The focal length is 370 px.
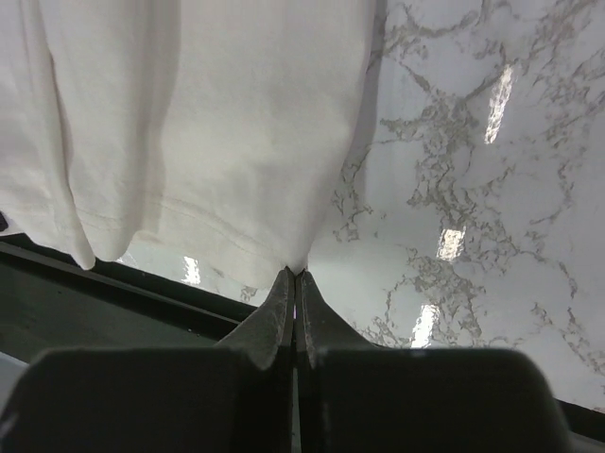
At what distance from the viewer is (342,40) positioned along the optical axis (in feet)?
0.416

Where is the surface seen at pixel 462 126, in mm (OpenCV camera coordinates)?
(58, -36, 133)

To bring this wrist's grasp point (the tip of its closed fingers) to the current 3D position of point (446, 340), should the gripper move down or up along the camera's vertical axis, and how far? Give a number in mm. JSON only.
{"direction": "down", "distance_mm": 33}

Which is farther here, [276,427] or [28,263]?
[28,263]

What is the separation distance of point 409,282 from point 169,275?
0.463ft

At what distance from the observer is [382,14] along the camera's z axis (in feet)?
0.413

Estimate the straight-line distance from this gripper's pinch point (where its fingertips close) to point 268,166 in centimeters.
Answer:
4.8

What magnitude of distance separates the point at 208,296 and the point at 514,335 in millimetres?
163

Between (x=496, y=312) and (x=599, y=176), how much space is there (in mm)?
67

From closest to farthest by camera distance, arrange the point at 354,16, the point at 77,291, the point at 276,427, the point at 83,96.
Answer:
1. the point at 276,427
2. the point at 354,16
3. the point at 83,96
4. the point at 77,291

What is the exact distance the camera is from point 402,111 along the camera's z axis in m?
0.138

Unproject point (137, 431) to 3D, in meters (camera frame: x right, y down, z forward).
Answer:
(-0.013, 0.017, 0.030)

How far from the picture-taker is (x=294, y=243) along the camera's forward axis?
16.3 centimetres

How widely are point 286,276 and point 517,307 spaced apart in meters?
0.101

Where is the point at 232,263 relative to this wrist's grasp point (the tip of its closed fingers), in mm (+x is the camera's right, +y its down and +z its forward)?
(-33, -2, 37)

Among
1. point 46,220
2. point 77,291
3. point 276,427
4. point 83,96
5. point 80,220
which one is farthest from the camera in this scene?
point 77,291

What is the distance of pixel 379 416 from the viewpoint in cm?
3.0

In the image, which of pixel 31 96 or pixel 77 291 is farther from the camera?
pixel 77 291

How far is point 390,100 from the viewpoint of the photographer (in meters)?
0.137

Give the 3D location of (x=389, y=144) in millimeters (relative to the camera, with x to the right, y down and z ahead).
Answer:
(35, -32, 144)

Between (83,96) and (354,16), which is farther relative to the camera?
(83,96)

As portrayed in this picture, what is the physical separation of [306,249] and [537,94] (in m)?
0.103

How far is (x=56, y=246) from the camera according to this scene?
0.691 feet

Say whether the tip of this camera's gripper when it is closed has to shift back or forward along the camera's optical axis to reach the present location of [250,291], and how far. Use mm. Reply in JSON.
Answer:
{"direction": "forward", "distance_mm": 58}

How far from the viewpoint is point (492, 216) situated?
0.469 ft

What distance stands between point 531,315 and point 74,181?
0.214 m

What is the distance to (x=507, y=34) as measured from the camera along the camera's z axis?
116mm
